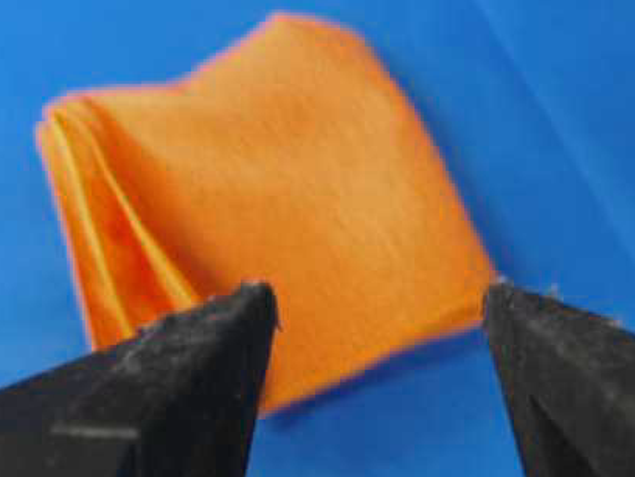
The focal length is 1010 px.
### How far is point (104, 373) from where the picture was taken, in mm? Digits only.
102

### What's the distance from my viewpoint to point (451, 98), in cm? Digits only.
41.8

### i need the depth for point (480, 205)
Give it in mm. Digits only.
394

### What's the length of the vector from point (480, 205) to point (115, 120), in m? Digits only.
0.148

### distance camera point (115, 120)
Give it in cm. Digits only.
40.3

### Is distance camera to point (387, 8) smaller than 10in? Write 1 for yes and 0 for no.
0

